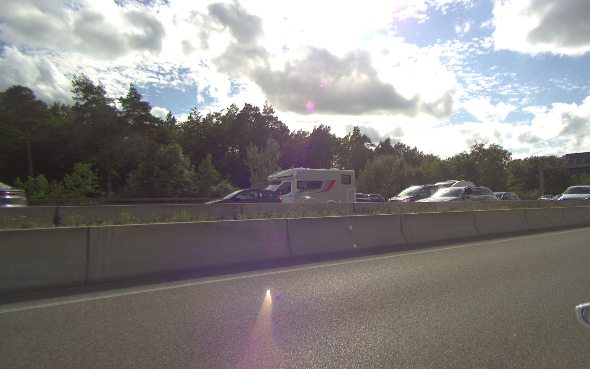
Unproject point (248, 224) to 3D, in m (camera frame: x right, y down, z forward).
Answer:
(-0.97, 0.72, 6.02)

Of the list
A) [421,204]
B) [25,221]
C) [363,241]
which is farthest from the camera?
[421,204]

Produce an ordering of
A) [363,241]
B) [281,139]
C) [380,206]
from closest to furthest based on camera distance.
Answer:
[363,241], [380,206], [281,139]

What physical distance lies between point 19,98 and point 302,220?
48.4m

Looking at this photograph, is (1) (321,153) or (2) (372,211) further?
(1) (321,153)

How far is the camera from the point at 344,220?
7.27 metres

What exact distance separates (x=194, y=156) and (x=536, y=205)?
48022 mm

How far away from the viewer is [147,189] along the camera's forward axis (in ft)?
102

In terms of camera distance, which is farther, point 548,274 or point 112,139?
point 112,139

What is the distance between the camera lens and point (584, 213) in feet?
49.3

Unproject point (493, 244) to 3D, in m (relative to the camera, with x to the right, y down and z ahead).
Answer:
(5.21, 1.48, 8.05)

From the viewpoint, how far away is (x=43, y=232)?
439 cm

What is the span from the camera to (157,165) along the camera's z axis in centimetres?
3076

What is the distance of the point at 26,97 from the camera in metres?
38.5

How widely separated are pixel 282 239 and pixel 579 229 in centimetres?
1204

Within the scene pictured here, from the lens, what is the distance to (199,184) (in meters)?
34.3

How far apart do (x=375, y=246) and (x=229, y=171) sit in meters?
53.0

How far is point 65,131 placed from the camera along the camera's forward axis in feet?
149

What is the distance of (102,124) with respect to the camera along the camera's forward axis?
41296mm

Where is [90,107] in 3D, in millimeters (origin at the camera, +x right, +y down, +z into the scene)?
(-28226, -10397, 41209)

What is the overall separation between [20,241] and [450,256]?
7.66 metres

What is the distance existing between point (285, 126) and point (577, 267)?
62.0m

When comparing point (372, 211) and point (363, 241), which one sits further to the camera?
point (372, 211)
